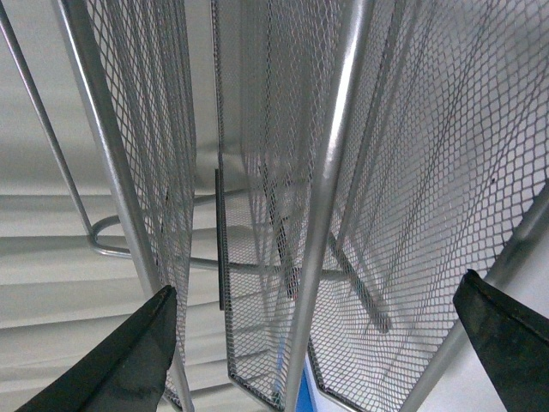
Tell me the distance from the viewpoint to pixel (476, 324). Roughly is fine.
9 cm.
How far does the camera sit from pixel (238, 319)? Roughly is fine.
25 cm.
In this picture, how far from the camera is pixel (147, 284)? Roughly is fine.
13 cm.
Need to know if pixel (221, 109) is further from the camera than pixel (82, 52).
Yes.
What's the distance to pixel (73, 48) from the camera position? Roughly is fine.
8 cm.
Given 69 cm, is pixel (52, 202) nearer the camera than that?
Yes.
